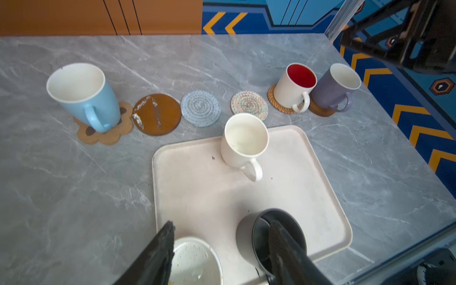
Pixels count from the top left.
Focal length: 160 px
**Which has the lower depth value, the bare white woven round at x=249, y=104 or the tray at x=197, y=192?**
tray

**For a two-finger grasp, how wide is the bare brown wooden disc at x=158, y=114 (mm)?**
108

